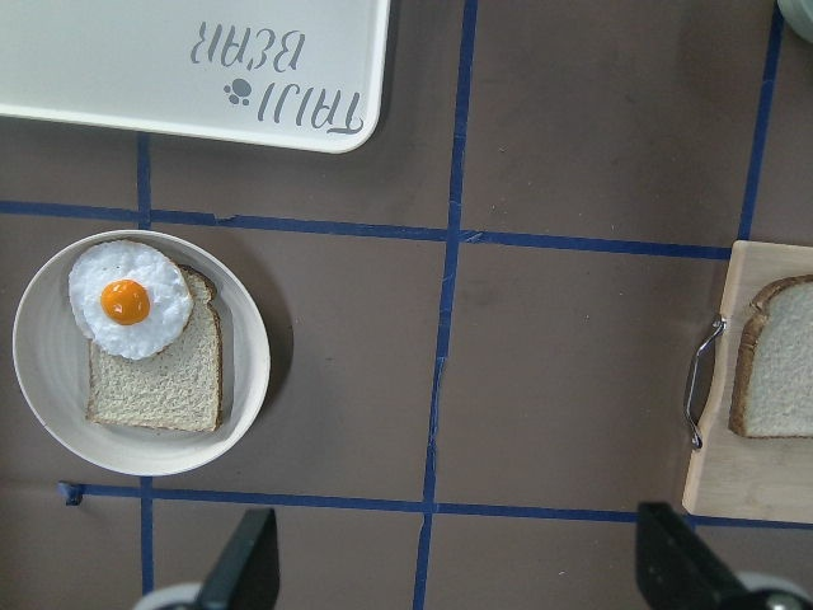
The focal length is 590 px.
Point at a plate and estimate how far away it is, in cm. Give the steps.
Position in the image: (52, 365)
Edge pixels: (13, 353), (269, 353)
Size in pixels = 269 - 13 = 256 px
True size: about 19.9 cm
Distance from the camera = focal length * true size / size in pixels = 590 * 19.9 / 256 = 45.9 cm
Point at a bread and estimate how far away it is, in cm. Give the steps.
Position in the image: (771, 399)
Edge pixels: (771, 284), (771, 436)
Size in pixels = 436 - 284 = 152 px
True size: about 12.8 cm
Distance from the camera = focal length * true size / size in pixels = 590 * 12.8 / 152 = 49.7 cm
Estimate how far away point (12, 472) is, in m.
0.502
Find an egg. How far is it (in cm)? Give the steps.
Position in the image: (131, 299)
Edge pixels: (101, 243), (156, 352)
Size in pixels = sqrt((156 - 101)^2 + (352 - 243)^2) = 122 px
True size: about 9.2 cm
Distance from the camera = focal length * true size / size in pixels = 590 * 9.2 / 122 = 44.5 cm
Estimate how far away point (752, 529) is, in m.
0.529
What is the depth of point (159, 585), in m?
0.526
